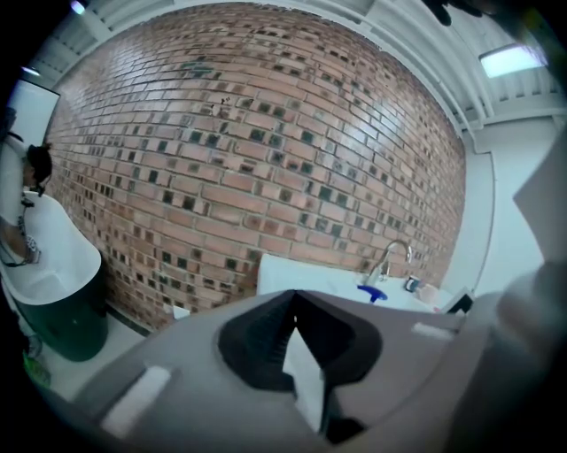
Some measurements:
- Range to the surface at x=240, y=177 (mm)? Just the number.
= 425
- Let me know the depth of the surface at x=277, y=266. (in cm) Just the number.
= 46.3
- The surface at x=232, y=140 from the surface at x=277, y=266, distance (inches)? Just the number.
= 18.7
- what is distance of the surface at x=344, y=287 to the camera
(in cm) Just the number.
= 47.9
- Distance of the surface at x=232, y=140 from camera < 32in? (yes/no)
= Yes.
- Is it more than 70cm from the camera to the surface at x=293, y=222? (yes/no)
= No.
